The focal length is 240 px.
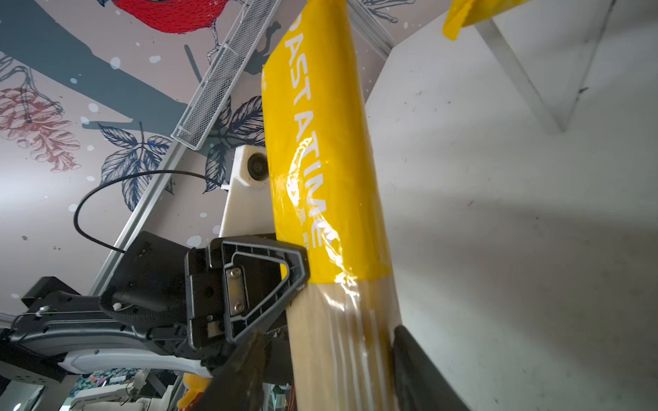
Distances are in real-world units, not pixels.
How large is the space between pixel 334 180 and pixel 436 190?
0.275m

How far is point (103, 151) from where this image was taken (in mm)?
531

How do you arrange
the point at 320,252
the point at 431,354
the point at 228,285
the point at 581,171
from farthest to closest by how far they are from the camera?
the point at 431,354 → the point at 581,171 → the point at 228,285 → the point at 320,252

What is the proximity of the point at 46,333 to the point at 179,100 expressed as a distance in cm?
48.3

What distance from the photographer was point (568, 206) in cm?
20.7

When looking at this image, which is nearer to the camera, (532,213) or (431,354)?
(532,213)

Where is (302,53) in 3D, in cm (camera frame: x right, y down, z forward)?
(-1.4, -7.2, 11.9)

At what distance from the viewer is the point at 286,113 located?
12.9 centimetres

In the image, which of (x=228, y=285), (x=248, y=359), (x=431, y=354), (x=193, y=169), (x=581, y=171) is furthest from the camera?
(x=193, y=169)

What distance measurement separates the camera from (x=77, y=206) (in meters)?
0.527

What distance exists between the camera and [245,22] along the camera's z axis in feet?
1.850

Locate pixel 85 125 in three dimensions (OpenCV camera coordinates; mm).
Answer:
(-530, -163, 513)

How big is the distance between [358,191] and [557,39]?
36.3 centimetres

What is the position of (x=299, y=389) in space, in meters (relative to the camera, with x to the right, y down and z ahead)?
(-0.014, 0.081, 0.113)

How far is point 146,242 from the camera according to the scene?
8.50 inches

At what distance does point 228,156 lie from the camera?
63.1cm

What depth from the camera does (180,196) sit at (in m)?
0.600

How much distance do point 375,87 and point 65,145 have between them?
74.7 cm

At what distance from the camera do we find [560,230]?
20.5 cm

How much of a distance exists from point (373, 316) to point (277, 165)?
0.300 ft

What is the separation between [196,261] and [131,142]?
0.551m

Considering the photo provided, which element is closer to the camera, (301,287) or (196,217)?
(301,287)

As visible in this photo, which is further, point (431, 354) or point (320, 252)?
point (431, 354)
